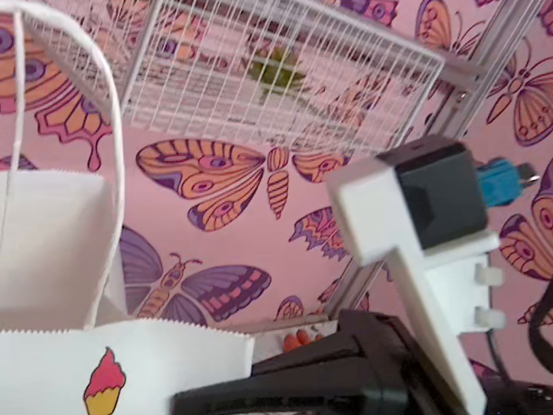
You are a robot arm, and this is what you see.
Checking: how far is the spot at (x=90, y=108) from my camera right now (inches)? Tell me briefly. Measured from the camera, the spot at (x=90, y=108) is 17.9 inches away.
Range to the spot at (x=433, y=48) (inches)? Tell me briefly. Measured from the camera, the spot at (x=433, y=48) is 28.7 inches away.
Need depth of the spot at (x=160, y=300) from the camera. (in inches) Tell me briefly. The z-distance from the camera to the spot at (x=160, y=300) is 26.1 inches.
